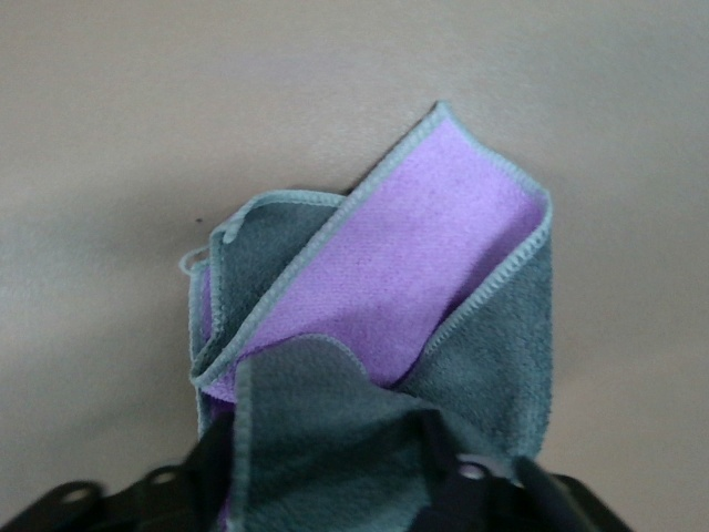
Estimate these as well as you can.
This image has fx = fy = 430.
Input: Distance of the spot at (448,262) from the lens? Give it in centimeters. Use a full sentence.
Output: The spot at (448,262) has a depth from the camera of 16.2 cm.
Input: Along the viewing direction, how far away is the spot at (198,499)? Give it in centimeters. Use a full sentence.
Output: The spot at (198,499) is at a depth of 11.3 cm.
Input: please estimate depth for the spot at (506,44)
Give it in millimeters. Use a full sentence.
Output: The camera sees the spot at (506,44) at a depth of 164 mm.
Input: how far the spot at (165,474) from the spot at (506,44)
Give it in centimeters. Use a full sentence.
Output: The vector from the spot at (165,474) to the spot at (506,44) has a length of 18.5 cm.
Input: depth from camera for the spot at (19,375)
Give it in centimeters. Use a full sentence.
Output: The spot at (19,375) has a depth from the camera of 17.6 cm.
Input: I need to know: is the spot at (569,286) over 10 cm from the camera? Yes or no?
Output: Yes.
